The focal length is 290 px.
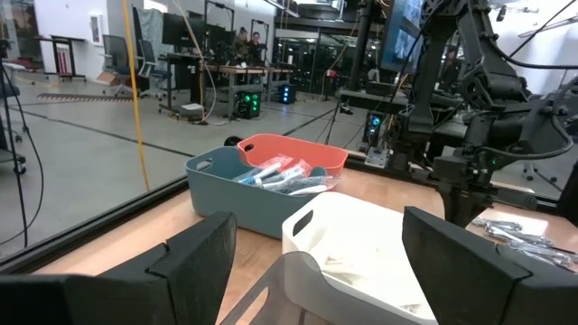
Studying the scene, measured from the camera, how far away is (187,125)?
4.017m

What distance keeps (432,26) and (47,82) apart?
261.75 inches

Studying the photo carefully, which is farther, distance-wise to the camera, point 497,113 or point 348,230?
point 497,113

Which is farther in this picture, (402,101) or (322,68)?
(322,68)

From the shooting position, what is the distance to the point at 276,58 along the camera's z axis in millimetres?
5082

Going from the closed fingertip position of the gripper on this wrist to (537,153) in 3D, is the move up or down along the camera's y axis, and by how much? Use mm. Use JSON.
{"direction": "up", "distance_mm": 34}

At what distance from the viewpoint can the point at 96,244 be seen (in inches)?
14.02

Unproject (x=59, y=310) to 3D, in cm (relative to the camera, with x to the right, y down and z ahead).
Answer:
(-2.9, 1.8, 3.7)

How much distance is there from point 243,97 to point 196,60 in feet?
2.841

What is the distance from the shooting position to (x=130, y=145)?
10.015 feet

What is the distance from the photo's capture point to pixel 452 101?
1103 mm

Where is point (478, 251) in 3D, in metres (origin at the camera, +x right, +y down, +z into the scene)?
(0.045, 0.021, 0.070)

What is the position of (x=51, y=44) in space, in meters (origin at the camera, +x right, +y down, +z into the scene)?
(-4.210, -2.123, 5.071)

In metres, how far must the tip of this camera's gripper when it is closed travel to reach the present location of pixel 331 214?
0.280

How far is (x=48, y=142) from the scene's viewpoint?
2844 millimetres

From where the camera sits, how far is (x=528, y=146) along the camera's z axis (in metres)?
0.380

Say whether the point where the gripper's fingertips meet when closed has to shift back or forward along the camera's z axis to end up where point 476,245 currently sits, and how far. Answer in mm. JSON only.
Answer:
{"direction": "back", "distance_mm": 36}

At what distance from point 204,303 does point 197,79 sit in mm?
4774

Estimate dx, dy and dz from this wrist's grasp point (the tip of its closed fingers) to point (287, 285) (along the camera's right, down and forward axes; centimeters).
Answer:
(-1.4, 9.5, 16.8)

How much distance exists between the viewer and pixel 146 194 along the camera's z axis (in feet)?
1.493

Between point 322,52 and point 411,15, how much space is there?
3951 millimetres

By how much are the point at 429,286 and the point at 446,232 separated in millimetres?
19

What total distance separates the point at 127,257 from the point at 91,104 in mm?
5114

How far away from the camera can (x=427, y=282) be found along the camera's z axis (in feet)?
0.290

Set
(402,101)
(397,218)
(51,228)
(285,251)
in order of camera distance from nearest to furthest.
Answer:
(285,251) → (397,218) → (402,101) → (51,228)

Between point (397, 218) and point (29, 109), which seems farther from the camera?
point (29, 109)

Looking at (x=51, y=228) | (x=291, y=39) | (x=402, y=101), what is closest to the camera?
(x=402, y=101)
